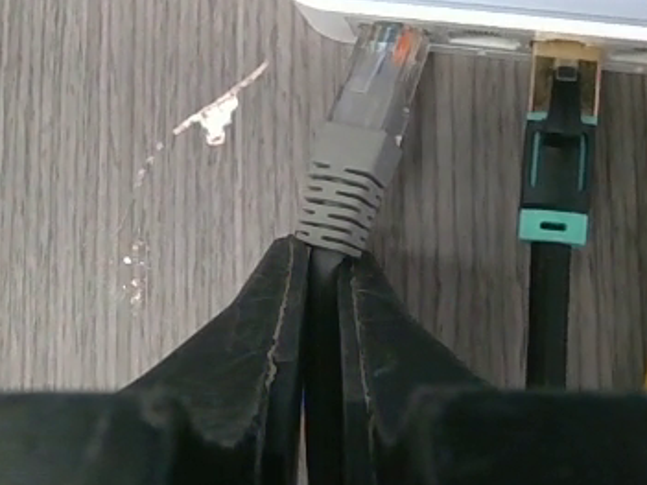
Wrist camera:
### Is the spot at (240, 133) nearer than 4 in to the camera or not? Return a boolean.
false

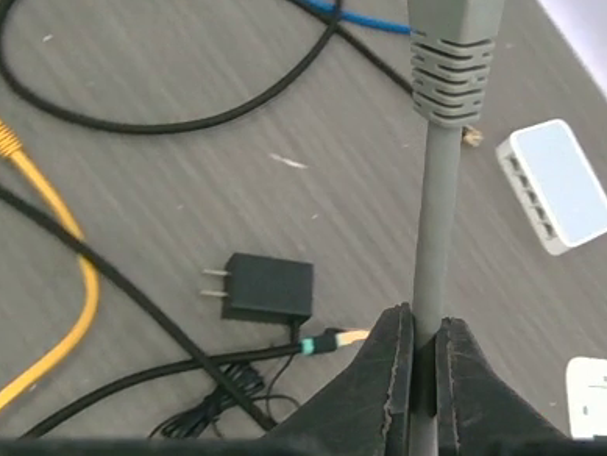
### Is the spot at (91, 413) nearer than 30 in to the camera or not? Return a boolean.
true

